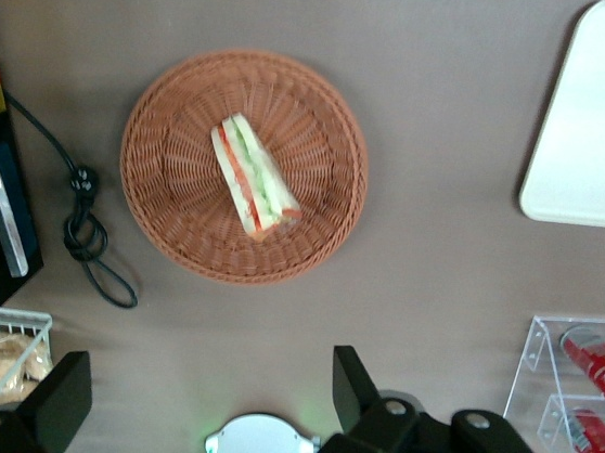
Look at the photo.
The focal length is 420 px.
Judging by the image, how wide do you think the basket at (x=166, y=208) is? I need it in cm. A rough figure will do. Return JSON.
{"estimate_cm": 29}
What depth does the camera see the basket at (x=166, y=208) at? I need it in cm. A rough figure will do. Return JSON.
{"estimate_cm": 55}
